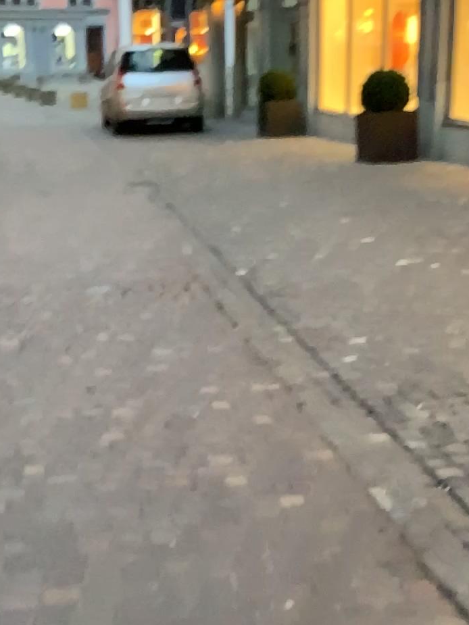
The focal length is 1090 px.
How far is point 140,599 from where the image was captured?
262 centimetres

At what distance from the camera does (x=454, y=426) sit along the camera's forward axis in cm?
388

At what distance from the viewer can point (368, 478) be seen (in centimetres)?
341

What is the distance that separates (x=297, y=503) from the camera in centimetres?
320

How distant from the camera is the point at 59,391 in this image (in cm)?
436

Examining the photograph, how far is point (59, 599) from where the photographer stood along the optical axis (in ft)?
8.60

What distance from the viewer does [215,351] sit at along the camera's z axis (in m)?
4.96

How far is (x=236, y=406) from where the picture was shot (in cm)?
414
